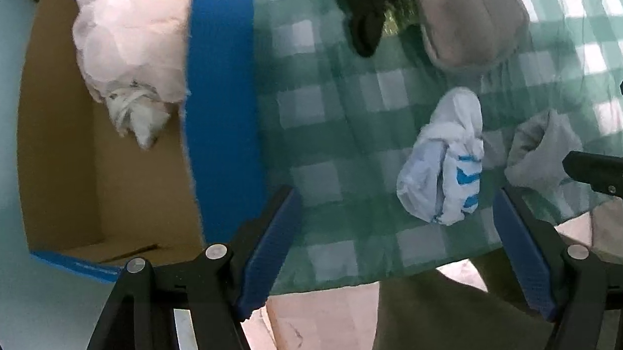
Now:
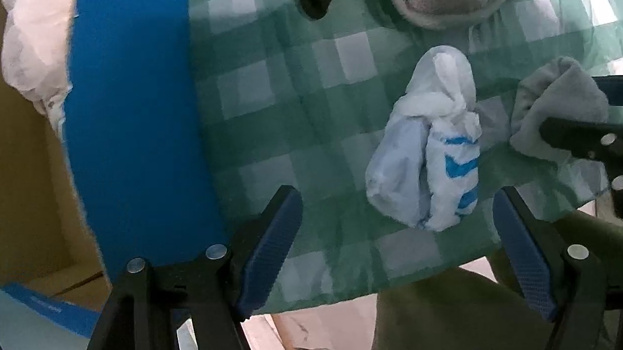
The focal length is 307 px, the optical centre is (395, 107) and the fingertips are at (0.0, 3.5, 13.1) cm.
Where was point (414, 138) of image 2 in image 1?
[435, 155]
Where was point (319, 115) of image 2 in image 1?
[361, 132]
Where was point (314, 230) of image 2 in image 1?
[348, 222]
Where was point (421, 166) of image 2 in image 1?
[439, 175]
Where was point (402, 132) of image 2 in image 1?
[427, 149]
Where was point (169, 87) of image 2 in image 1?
[241, 97]
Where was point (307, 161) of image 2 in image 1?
[349, 167]
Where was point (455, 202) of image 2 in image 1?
[462, 202]
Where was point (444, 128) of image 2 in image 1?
[458, 149]
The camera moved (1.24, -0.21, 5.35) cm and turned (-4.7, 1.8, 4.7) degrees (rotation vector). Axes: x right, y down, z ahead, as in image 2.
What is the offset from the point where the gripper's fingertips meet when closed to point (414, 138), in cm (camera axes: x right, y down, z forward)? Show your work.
Same point in image 1: (435, 155)
Lens distortion: small
Corrected for the turn = (435, 155) rotated by (4.7, -1.8, -4.7) degrees = (428, 126)
Parallax in x = 428 - 414 = 14 px
Pixels from centre = 428 - 395 = 33 px
Depth = (focal length · move right - pixels from centre · move ahead) / parallax = (307 · 1.24 - 33 · 5.35) / 14 = (380.68 - 176.55) / 14 = 204.13 / 14 = 14.6 cm
Right of the camera = (x - centre x) · depth / focal length = (414 - 395) · 14.6 / 307 = 0.9 cm
Down from the camera = (y - centre y) · depth / focal length = (138 - 107) · 14.6 / 307 = 1.5 cm
From the fingertips = (right, down, depth) - fingertips = (0.9, 1.5, 14.6) - (0.0, 3.5, 13.1) = (0.9, -2.0, 1.5) cm
Between the fingers? no
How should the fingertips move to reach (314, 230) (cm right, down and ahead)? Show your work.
Same point in image 1: (348, 222)
Lens distortion: too large to triangulate
Depth by eye ≈ 16.6 cm
Right of the camera ≈ -4.7 cm
Down from the camera ≈ 7.2 cm
From the fingertips = (right, down, depth) - fingertips = (-4.7, 7.2, 16.6) - (0.0, 3.5, 13.1) = (-4.7, 3.7, 3.5) cm
Between the fingers? no
